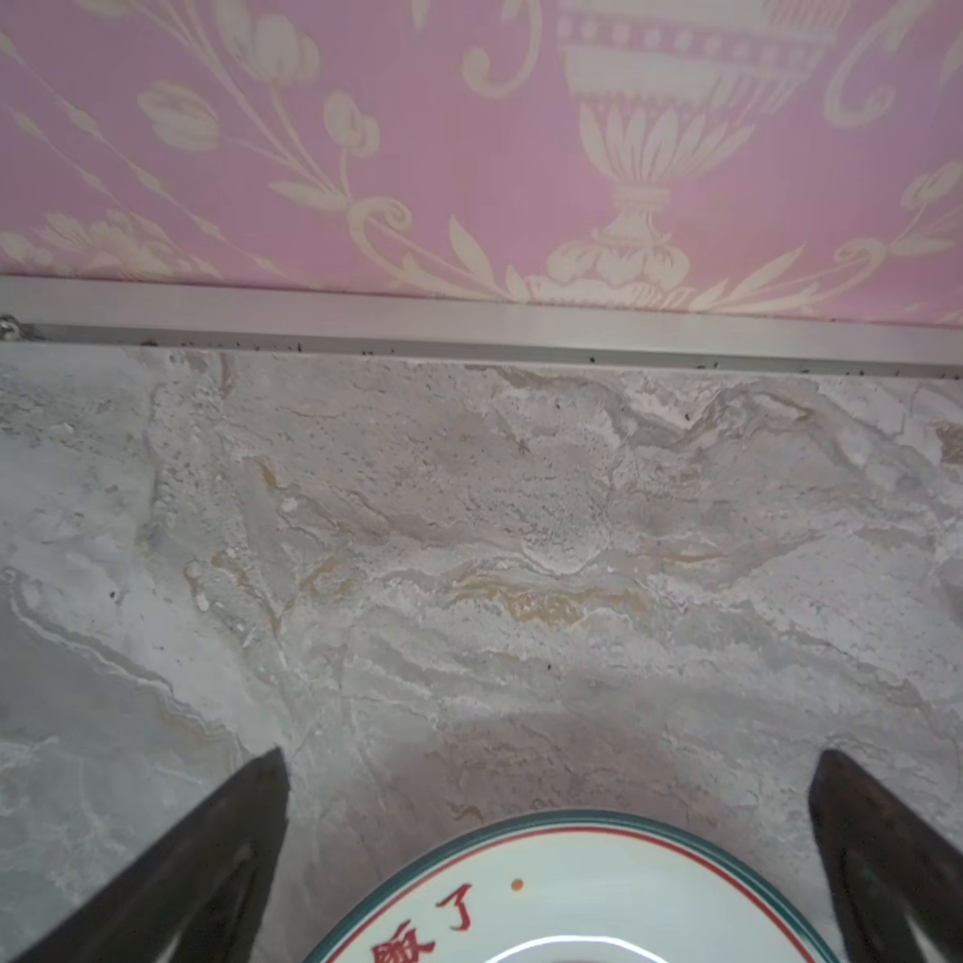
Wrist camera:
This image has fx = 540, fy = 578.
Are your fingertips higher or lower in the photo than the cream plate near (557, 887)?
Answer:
higher
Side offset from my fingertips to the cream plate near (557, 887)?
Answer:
0.1 in right
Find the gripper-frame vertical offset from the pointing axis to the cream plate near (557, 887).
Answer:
3.6 in down
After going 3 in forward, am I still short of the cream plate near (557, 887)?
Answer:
no
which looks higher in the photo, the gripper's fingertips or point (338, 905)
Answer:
the gripper's fingertips
